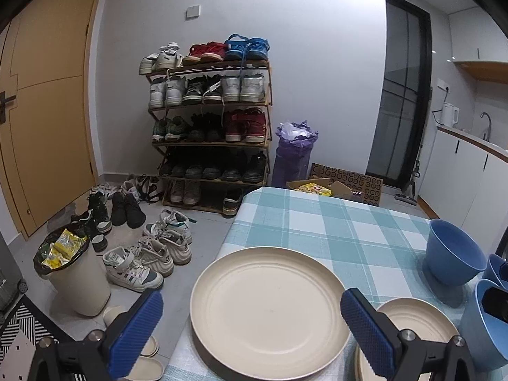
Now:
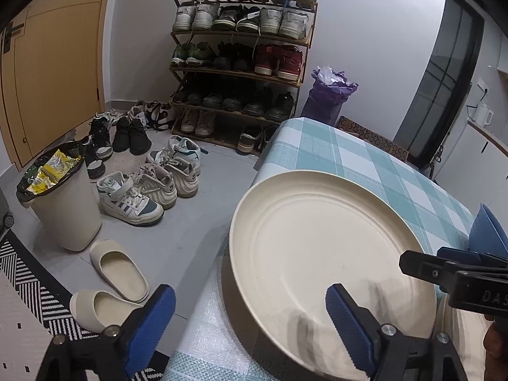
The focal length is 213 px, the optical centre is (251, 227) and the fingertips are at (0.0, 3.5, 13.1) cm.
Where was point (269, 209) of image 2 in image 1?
[221, 280]
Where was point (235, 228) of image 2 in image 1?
[193, 298]
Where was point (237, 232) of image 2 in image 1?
[196, 301]
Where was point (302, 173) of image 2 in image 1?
[245, 250]
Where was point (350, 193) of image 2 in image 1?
[286, 256]
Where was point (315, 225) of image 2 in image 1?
[254, 286]
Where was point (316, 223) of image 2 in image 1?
[256, 285]
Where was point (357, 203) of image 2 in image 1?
[292, 263]
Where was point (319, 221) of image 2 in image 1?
[258, 282]
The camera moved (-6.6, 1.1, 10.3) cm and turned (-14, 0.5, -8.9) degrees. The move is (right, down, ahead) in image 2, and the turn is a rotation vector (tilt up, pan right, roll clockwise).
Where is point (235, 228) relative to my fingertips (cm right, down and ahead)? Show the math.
Same point in image 1: (193, 298)
Lens distortion: too large to triangulate
Depth by eye: about 14.1 cm
Right of the camera = (x - centre x) * depth / focal length = (235 - 251) * 14.1 / 213 = -1.1 cm
Down from the camera = (y - centre y) * depth / focal length = (228 - 227) * 14.1 / 213 = 0.1 cm
From the fingertips = (right, down, depth) - fingertips = (-1.1, 0.1, 14.1) - (0.0, 3.5, 13.1) = (-1.1, -3.4, 1.0) cm
If I closed now, would that point be between the fingertips? no
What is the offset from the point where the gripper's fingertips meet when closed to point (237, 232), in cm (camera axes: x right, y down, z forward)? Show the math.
Same point in image 1: (196, 301)
Lens distortion: too large to triangulate
Depth by eye: about 14.4 cm
Right of the camera = (x - centre x) * depth / focal length = (237 - 251) * 14.4 / 213 = -0.9 cm
Down from the camera = (y - centre y) * depth / focal length = (232 - 227) * 14.4 / 213 = 0.3 cm
From the fingertips = (right, down, depth) - fingertips = (-0.9, 0.3, 14.4) - (0.0, 3.5, 13.1) = (-0.9, -3.2, 1.3) cm
If I closed now, would that point be between the fingertips? no
